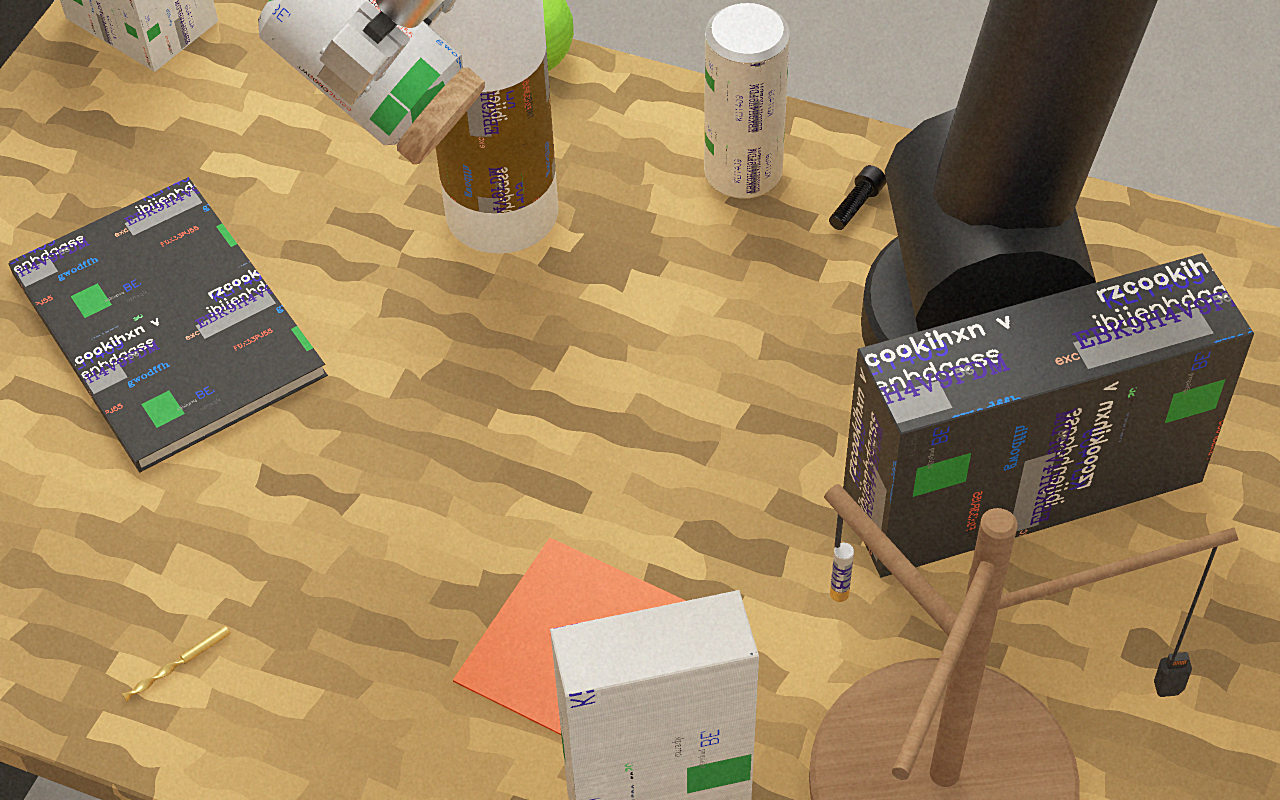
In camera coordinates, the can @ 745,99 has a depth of 1.33 meters.
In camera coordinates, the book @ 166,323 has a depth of 1.34 meters.
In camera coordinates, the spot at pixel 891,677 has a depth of 1.18 meters.
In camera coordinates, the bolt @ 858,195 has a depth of 1.39 meters.
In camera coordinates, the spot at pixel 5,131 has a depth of 1.46 meters.
